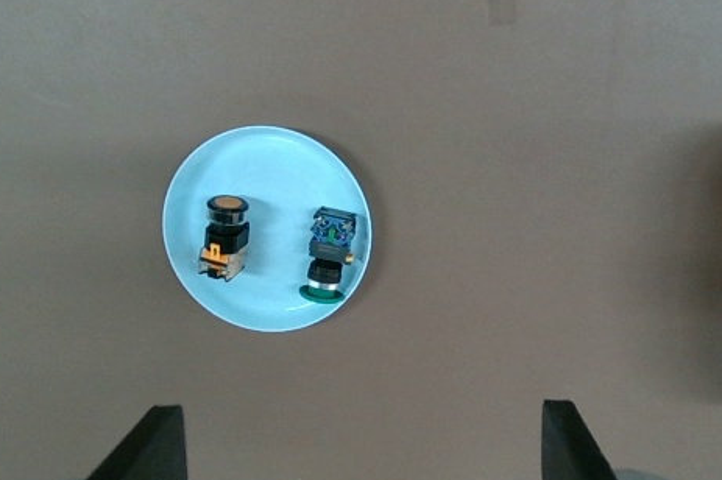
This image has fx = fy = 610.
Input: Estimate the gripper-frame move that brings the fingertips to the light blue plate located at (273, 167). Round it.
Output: left: 4 in, then up: 2 in, then forward: 15 in
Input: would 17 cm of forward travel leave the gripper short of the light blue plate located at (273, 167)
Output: yep
